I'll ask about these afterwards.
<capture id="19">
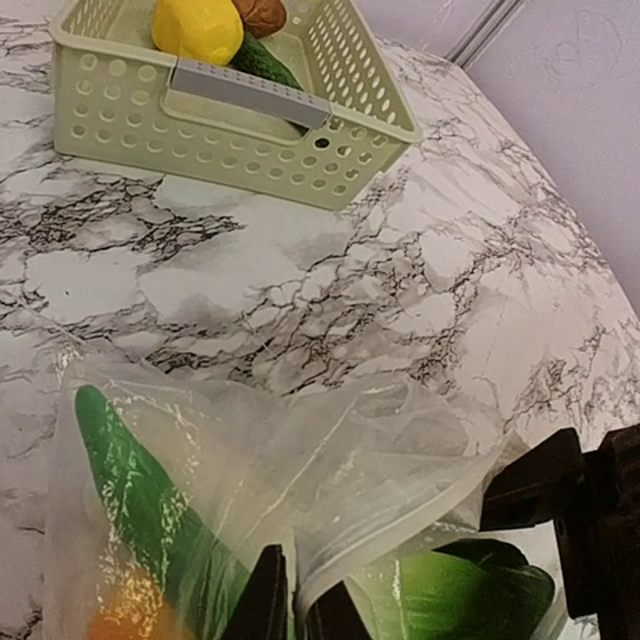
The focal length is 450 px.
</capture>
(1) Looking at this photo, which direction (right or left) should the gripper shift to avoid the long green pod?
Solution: right
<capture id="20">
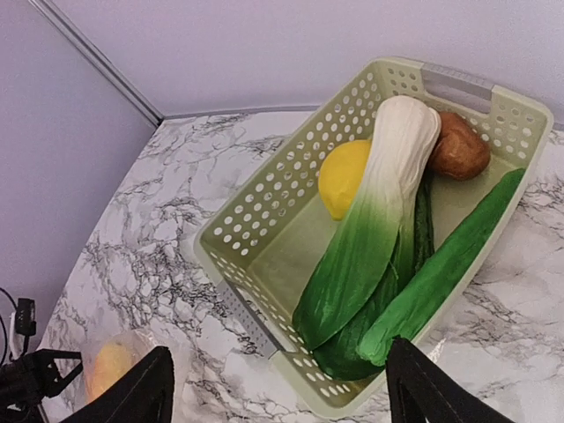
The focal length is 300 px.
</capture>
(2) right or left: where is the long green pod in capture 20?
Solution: right
